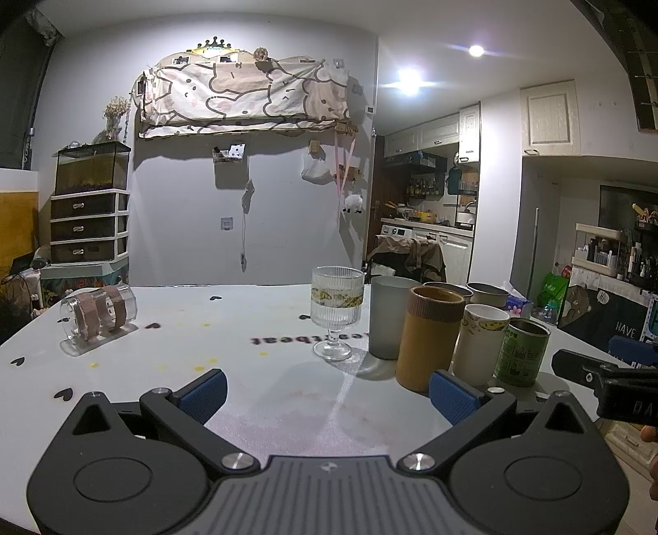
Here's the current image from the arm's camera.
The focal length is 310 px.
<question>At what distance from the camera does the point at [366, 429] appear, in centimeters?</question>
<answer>29 centimeters</answer>
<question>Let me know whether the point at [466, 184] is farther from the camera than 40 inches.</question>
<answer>yes</answer>
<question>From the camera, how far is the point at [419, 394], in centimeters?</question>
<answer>35 centimeters</answer>
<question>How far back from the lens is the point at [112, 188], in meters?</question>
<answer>0.91 meters</answer>
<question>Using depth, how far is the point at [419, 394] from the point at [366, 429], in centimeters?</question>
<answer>10 centimeters</answer>
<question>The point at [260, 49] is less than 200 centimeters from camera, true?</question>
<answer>yes</answer>
